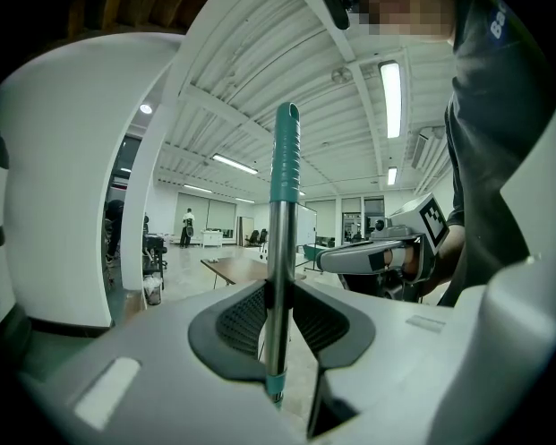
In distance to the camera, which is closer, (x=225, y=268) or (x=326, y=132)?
(x=225, y=268)

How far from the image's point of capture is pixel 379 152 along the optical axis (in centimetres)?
204.9

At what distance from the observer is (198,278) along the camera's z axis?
254.4cm

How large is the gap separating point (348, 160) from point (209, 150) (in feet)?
11.35

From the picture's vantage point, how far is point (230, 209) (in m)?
6.29

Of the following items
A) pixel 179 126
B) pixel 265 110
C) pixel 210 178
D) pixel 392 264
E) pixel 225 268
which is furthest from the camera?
pixel 210 178

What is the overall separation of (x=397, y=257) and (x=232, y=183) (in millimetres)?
5604

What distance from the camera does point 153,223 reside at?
4.72 metres

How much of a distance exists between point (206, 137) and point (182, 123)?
58.6 centimetres

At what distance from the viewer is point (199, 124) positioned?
1933 millimetres

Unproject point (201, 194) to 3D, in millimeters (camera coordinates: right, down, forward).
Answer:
(-3510, -1258, 5653)

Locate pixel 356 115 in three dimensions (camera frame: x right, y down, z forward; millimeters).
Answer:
(1225, -1640, 1558)

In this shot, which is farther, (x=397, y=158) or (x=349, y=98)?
(x=397, y=158)

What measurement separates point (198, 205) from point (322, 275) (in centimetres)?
574.5

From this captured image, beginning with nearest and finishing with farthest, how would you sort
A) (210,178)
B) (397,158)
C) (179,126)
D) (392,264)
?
(392,264) < (179,126) < (397,158) < (210,178)

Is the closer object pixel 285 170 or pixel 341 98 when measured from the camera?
pixel 285 170

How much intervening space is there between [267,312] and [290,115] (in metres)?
0.17

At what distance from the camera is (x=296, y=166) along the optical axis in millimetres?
100

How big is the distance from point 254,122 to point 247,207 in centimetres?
498.3

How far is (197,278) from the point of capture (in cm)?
254.2

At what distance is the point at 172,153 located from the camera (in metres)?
2.53

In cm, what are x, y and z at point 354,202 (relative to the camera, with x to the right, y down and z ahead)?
(302.9, -75.6, 484.6)

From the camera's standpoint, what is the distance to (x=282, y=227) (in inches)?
3.83
